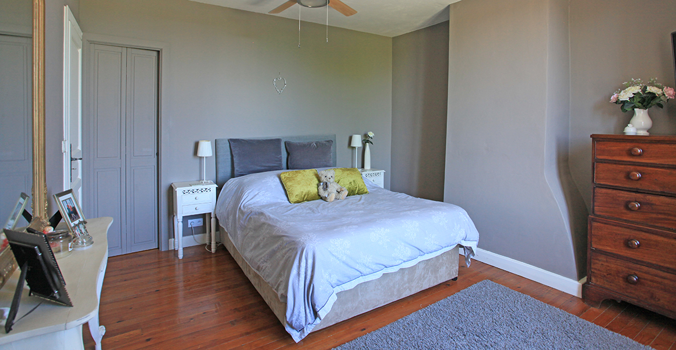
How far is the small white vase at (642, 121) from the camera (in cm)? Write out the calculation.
Edge pixels: (640, 108), (640, 134)
Real size ≈ 18.3 cm
Size in pixels = 134 - 108 = 26 px
Focal length ≈ 370 px
Depth = focal length * real size / size in pixels = 370 * 18.3 / 26 = 260.4 cm
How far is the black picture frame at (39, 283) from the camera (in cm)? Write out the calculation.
Edge pixels: (7, 229), (8, 332)
Real size ≈ 30.6 cm
Size in pixels = sqrt((8 - 7)^2 + (332 - 229)^2) = 103 px
Depth = focal length * real size / size in pixels = 370 * 30.6 / 103 = 109.9 cm
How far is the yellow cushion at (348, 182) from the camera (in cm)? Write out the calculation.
Edge pixels: (333, 168), (368, 192)
Real size ≈ 42.3 cm
Size in pixels = sqrt((368 - 333)^2 + (192 - 168)^2) = 42 px
Depth = focal length * real size / size in pixels = 370 * 42.3 / 42 = 372.6 cm
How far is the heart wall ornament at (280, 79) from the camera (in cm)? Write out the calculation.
Edge pixels: (273, 78), (283, 90)
Real size ≈ 17.8 cm
Size in pixels = sqrt((283 - 273)^2 + (90 - 78)^2) = 16 px
Depth = focal length * real size / size in pixels = 370 * 17.8 / 16 = 411.6 cm
